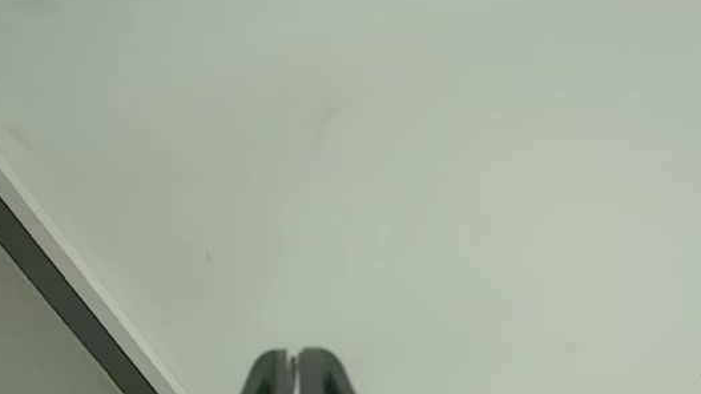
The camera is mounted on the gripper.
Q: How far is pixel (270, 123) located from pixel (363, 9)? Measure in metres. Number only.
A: 0.124
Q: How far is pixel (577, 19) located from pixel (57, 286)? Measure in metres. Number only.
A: 0.569
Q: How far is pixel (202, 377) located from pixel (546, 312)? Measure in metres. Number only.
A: 0.389
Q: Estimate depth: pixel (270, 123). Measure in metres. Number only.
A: 0.611
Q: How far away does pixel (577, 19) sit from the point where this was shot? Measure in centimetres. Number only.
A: 56.5
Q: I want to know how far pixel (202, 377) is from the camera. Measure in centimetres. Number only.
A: 73.8
